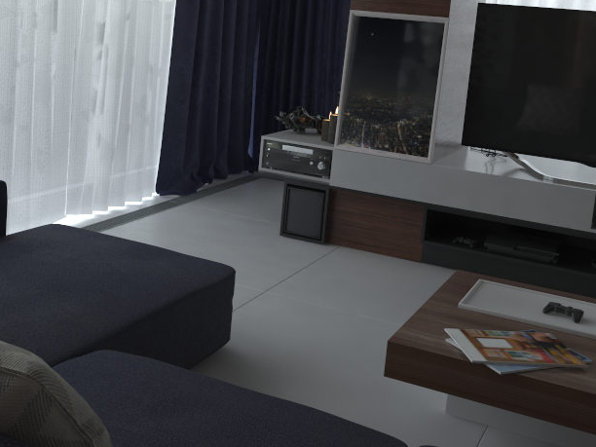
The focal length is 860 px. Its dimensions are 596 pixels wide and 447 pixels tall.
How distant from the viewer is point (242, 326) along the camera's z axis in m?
3.28

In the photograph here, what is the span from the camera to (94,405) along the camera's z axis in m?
1.87

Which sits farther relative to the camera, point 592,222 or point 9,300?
point 592,222

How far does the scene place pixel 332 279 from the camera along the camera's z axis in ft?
13.0

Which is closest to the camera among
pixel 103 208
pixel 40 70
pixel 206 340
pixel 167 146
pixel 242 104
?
pixel 206 340

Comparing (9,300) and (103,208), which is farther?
(103,208)

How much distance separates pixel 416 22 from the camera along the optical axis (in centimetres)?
411

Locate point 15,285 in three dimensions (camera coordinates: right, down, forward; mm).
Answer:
(-815, 180, 2468)

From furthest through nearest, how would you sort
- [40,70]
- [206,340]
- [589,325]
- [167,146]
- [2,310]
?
[167,146] > [40,70] > [206,340] > [589,325] > [2,310]

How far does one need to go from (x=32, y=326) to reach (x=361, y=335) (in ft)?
4.74

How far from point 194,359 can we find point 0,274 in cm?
67

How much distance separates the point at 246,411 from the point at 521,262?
96.4 inches

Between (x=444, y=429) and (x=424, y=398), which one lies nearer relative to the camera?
(x=444, y=429)

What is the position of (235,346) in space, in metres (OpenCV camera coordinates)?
(-0.22, 0.43, 3.09)

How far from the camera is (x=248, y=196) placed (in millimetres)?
5410

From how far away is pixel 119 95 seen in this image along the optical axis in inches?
179

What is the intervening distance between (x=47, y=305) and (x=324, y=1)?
12.7ft

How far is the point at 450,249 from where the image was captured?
4.28 m

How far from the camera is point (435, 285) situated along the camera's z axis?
401cm

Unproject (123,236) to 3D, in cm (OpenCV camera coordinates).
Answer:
(-87, 6, 427)

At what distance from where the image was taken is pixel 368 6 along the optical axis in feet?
13.8

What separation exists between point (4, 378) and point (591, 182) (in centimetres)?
346

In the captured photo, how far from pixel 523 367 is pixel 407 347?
0.29 m
